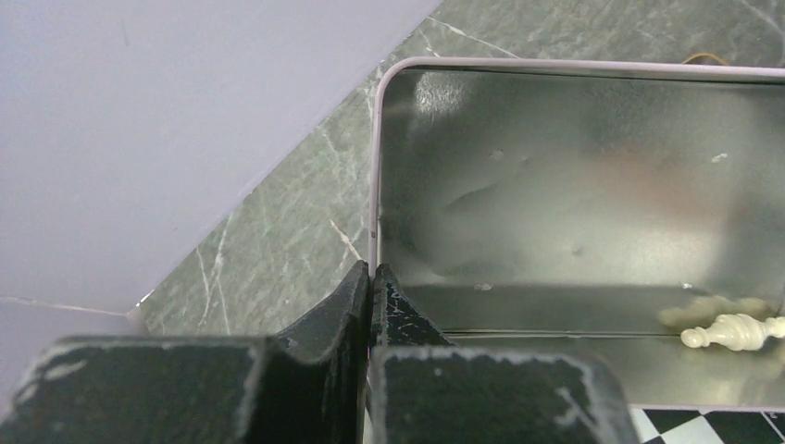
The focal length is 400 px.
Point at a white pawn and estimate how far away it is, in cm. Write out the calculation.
Location: (737, 332)
Edge pixels: (732, 314), (732, 350)
Size in pixels = 350 − 314 = 36 px
Physical size ≈ 1.6 cm
Depth = focal length × physical size ÷ size in pixels = 400 × 1.6 ÷ 36 = 17.8 cm
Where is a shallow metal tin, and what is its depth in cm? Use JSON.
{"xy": [579, 178], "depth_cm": 16.7}
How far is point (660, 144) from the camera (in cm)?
16.1
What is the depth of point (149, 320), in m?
0.517
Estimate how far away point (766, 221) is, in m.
0.176
